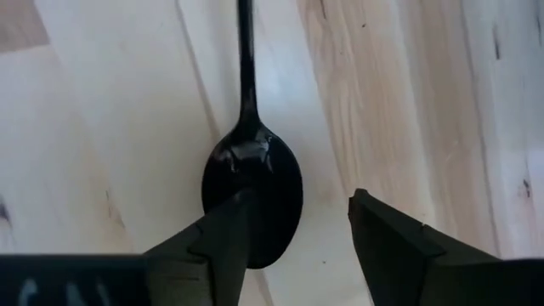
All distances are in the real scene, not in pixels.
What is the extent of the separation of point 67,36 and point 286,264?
12.1 centimetres

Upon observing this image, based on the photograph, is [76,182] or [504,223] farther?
[504,223]

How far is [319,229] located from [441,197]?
0.07m

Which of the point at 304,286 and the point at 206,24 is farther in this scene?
the point at 304,286

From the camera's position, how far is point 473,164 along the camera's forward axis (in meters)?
0.14

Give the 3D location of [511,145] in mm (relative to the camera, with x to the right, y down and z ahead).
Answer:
(126, -5, 145)

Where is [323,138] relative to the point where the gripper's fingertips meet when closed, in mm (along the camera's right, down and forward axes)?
(10, -26, 10)

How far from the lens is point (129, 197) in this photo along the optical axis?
0.10 meters

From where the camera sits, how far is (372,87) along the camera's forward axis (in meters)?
0.12

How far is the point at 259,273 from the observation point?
12.1 cm

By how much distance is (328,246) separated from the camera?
0.13m

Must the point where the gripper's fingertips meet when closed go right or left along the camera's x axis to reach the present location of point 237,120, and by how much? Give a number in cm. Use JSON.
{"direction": "left", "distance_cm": 2.5}

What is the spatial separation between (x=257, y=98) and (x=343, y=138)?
42mm

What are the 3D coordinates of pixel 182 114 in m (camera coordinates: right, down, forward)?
(-0.035, -0.015, 0.105)

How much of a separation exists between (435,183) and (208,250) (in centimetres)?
12.2

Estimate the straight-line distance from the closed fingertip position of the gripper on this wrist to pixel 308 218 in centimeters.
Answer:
1.7

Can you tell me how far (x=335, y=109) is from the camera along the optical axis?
0.12 meters

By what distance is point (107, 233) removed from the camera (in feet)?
0.34

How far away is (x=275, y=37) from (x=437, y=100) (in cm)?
8.3

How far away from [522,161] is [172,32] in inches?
7.28

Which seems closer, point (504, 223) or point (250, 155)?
point (250, 155)

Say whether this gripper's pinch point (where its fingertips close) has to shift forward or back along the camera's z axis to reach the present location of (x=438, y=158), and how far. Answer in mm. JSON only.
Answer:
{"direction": "forward", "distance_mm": 26}

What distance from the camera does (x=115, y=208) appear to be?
0.10 m

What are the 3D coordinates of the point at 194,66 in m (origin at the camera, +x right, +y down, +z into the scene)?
(-0.030, -0.033, 0.103)

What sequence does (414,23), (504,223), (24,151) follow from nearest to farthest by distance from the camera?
1. (24,151)
2. (414,23)
3. (504,223)

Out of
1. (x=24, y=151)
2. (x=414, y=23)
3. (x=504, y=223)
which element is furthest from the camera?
(x=504, y=223)

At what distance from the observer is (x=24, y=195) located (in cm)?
9.6
